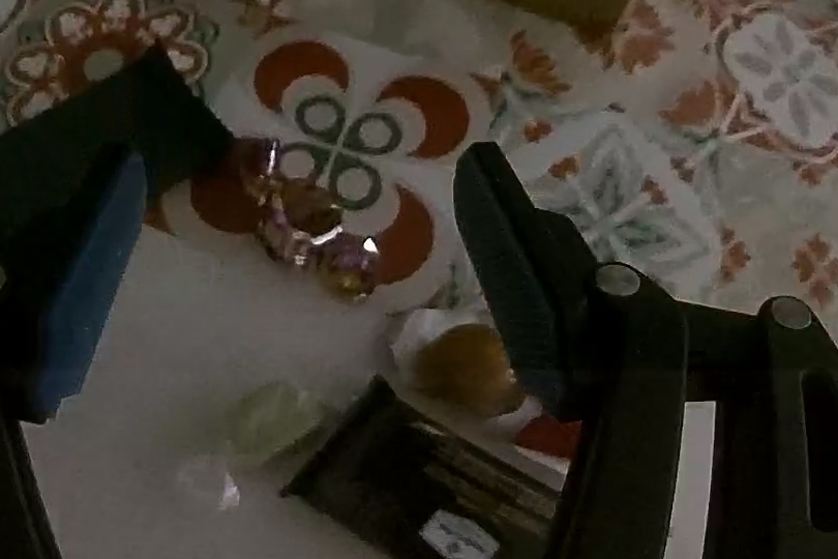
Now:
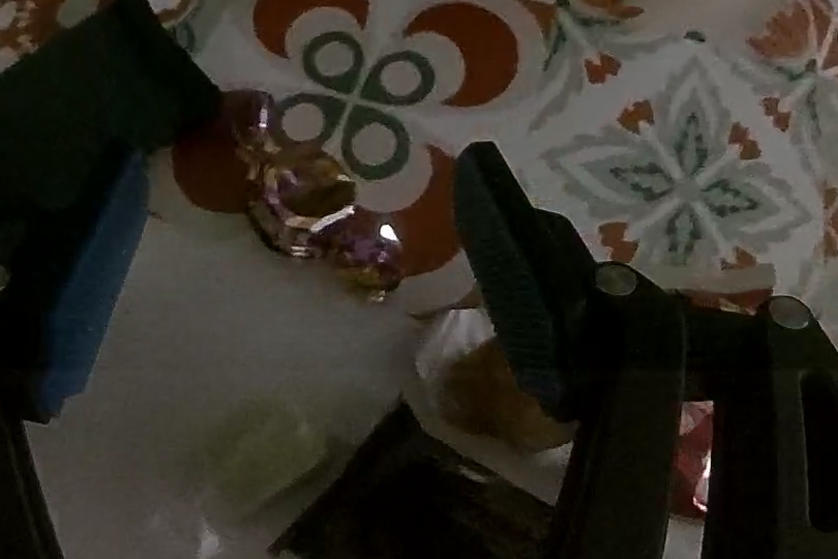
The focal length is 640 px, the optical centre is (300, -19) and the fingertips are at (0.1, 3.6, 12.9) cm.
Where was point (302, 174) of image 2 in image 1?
[302, 201]
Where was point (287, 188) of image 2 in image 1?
[291, 211]
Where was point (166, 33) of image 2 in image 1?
[186, 87]
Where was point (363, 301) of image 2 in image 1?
[348, 301]
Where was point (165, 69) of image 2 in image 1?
[185, 118]
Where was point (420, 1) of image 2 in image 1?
[390, 73]
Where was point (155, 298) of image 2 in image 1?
[177, 298]
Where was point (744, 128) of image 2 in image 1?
[653, 180]
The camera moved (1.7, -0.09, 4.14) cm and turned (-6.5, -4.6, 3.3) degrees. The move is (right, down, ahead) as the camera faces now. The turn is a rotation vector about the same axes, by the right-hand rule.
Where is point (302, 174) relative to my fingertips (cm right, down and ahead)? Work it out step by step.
In image 1: (302, 201)
Lens distortion: small
Corrected for the turn = (302, 201) rotated by (6.5, 4.6, -3.3) degrees = (363, 121)
Disparity in x = 363 - 302 = 61 px
Pixels from centre = 363 - 300 = 63 px
Depth = (focal length · move right - pixels from centre · move ahead) / disparity = (640 · 1.7 - 63 · 4.14) / 61 = (1088 - 260.82) / 61 = 827.18 / 61 = 13.6 cm
Right of the camera ≈ 0.1 cm
Down from the camera ≈ 4.3 cm
From the fingertips = (right, down, depth) - fingertips = (0.1, 4.3, 13.6) - (0.1, 3.6, 12.9) = (0.0, 0.7, 0.7) cm
If I closed now, would that point be between the fingertips? maybe
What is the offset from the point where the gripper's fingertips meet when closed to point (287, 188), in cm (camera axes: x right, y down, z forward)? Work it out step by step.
In image 1: (291, 211)
Lens distortion: small
Corrected for the turn = (291, 211) rotated by (6.5, 4.6, -3.3) degrees = (353, 131)
Disparity in x = 353 - 287 = 66 px
Pixels from centre = 353 - 300 = 53 px
Depth = (focal length · move right - pixels from centre · move ahead) / disparity = (640 · 1.7 - 53 · 4.14) / 66 = (1088 - 219.42) / 66 = 868.58 / 66 = 13.2 cm
Right of the camera = (x - centre x) · depth / focal length = (287 - 300) · 13.2 / 640 = -0.3 cm
Down from the camera = (y - centre y) · depth / focal length = (188 - (-19)) · 13.2 / 640 = 4.3 cm
From the fingertips = (right, down, depth) - fingertips = (-0.3, 4.3, 13.2) - (0.1, 3.6, 12.9) = (-0.4, 0.7, 0.3) cm
If I closed now, would that point be between the fingertips? yes
